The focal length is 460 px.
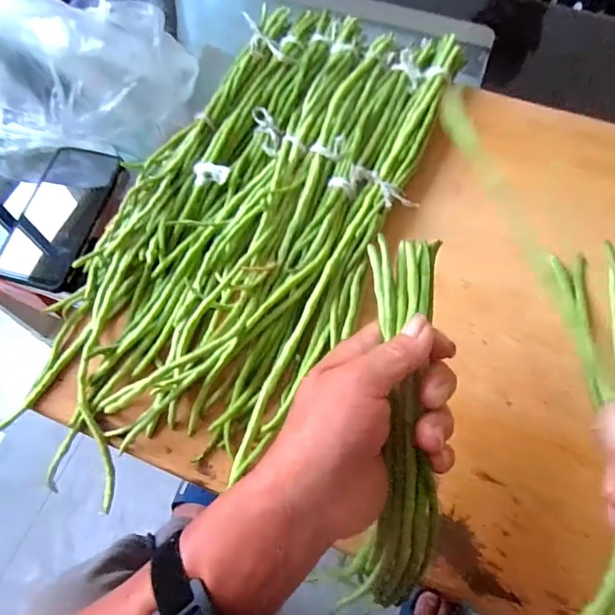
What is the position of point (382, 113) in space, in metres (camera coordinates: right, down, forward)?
(0.075, -0.198, 0.492)

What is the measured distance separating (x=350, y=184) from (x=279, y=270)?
111 millimetres

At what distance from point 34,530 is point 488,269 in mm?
821

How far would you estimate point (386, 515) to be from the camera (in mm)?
287

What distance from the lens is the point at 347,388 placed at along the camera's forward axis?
240 millimetres

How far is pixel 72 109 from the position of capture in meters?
0.481

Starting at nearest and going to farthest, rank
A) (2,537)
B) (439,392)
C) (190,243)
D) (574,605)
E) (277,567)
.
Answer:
(277,567), (439,392), (574,605), (190,243), (2,537)

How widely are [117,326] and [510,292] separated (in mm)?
362

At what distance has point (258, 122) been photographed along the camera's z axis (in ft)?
1.573

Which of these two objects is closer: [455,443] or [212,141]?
[455,443]

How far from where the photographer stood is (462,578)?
0.332 m

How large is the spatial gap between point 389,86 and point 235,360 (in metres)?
0.339

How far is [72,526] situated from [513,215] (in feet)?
2.687

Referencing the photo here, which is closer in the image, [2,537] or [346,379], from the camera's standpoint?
[346,379]

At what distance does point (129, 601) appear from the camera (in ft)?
0.748

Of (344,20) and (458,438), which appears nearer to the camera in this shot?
(458,438)

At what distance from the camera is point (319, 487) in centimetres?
22.5

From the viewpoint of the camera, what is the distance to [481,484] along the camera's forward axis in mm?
367

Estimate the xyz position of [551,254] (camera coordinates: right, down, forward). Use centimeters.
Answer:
(22.3, -4.8, 44.9)

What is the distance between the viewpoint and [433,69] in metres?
0.514

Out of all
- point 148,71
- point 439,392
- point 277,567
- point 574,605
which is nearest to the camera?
point 277,567

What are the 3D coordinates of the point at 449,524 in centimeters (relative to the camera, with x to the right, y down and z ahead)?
(10.4, 16.1, 34.6)

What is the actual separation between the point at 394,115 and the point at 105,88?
302 millimetres
